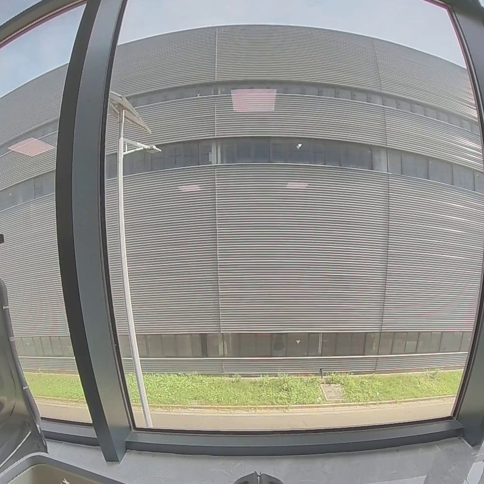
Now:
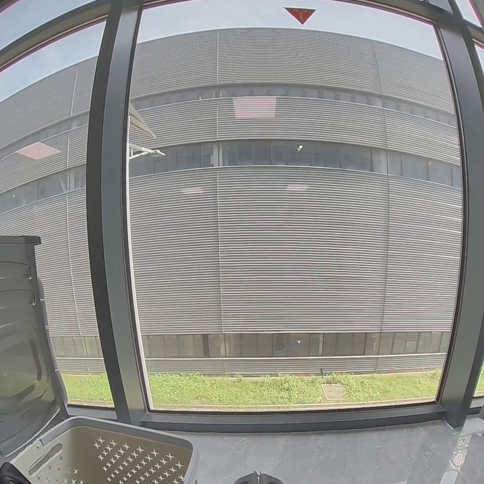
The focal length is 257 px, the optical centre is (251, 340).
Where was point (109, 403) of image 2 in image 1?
[89, 418]
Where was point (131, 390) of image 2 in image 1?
[112, 408]
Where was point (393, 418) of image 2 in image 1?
[407, 437]
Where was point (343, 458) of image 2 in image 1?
out of view
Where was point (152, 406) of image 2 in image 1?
[138, 423]
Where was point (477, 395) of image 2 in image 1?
out of view
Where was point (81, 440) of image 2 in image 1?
[45, 480]
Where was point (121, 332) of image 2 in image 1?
[99, 343]
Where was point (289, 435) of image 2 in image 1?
[293, 458]
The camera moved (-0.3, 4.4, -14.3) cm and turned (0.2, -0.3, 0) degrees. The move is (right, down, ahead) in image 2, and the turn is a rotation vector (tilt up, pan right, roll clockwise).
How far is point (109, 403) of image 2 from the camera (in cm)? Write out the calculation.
Match in image 1: (89, 418)
Lens distortion: too large to triangulate
Depth by eye ~ 112.2 cm
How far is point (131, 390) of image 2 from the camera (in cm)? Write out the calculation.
Match in image 1: (112, 408)
Lens distortion: too large to triangulate
Depth by eye ~ 98.1 cm
